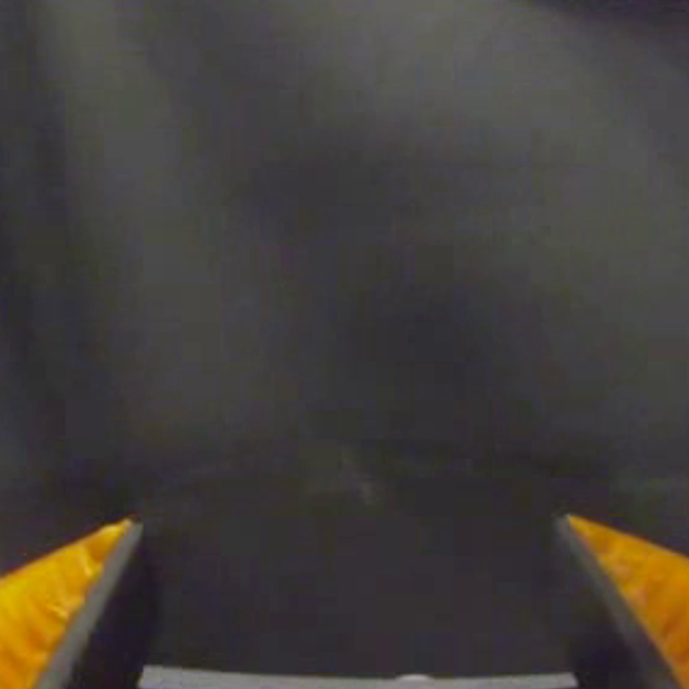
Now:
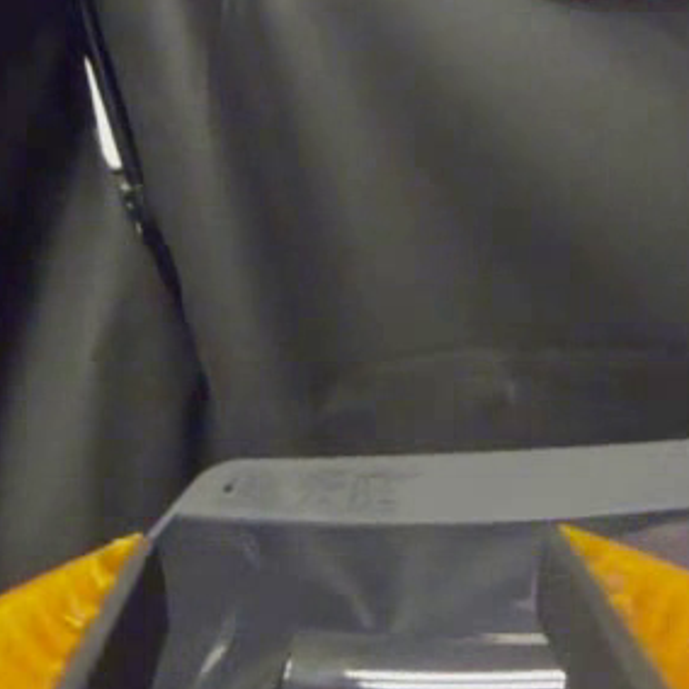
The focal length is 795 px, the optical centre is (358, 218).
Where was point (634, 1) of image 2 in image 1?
[647, 12]
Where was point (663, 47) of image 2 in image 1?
[670, 85]
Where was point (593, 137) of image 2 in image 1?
[535, 208]
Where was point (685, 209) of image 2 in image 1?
[642, 313]
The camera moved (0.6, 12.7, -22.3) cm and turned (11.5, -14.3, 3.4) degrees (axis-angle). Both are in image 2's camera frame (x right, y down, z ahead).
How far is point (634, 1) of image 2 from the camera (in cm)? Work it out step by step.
Same point in image 1: (647, 12)
Lens distortion: too large to triangulate
Depth ≈ 52.2 cm
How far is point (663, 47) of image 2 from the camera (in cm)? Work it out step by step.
Same point in image 1: (670, 85)
Lens distortion: too large to triangulate
Depth ≈ 52.7 cm
